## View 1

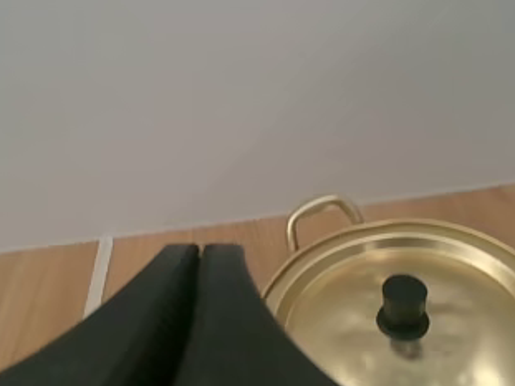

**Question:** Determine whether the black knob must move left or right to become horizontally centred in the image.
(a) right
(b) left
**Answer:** b

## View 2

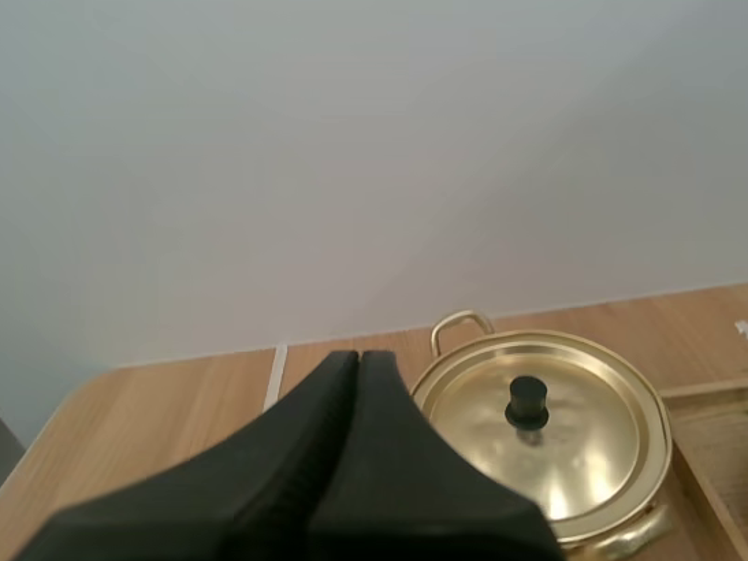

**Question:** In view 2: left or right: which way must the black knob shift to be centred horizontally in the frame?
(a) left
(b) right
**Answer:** a

